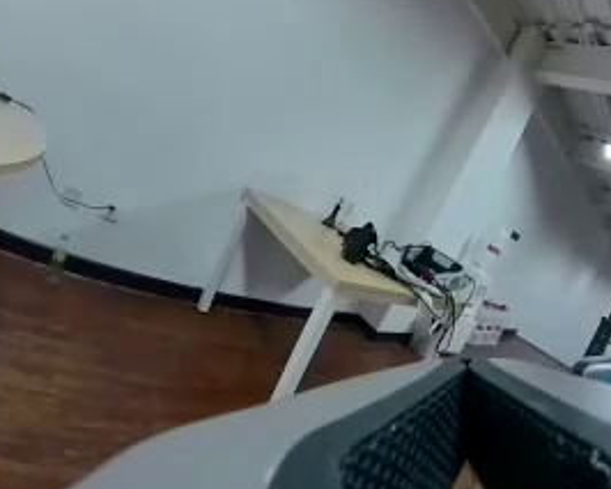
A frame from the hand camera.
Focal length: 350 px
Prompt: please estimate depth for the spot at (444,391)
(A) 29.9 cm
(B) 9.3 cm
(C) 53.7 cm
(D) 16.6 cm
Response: B

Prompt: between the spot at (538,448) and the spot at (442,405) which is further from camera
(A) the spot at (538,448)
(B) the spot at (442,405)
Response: B

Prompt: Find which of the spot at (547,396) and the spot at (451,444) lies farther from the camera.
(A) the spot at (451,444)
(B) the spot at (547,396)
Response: A

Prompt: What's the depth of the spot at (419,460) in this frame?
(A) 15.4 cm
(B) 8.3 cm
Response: B

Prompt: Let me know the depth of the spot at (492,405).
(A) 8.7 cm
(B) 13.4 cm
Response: A

